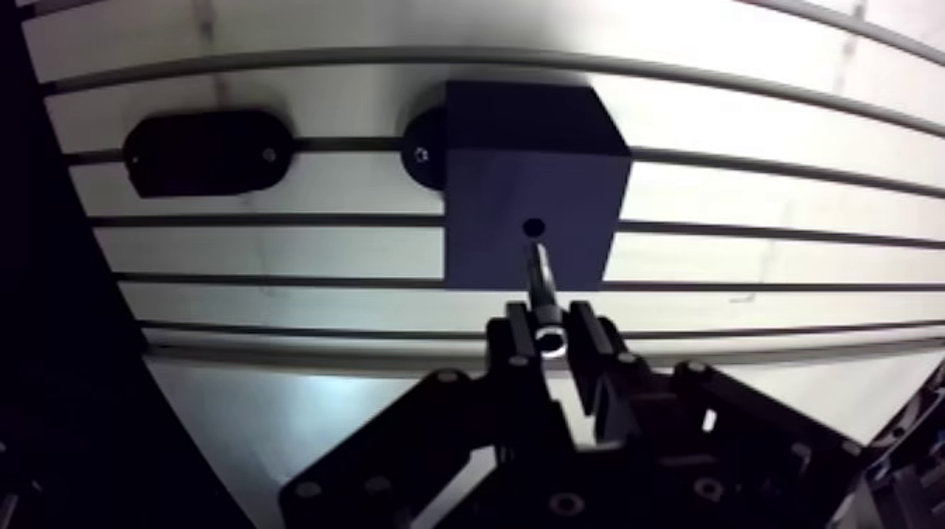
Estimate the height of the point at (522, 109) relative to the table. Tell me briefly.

It's 3.2 cm up.

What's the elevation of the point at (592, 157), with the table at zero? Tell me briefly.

Its height is 7.0 cm.

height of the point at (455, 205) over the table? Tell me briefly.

Its height is 7.1 cm.

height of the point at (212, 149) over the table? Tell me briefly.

It's 1.5 cm up.

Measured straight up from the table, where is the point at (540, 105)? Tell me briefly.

Its height is 2.7 cm.

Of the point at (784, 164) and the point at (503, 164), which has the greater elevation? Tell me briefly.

The point at (503, 164) is higher.

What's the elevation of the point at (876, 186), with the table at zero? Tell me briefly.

It's 0.0 cm up.

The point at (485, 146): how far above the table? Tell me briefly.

Its height is 6.7 cm.

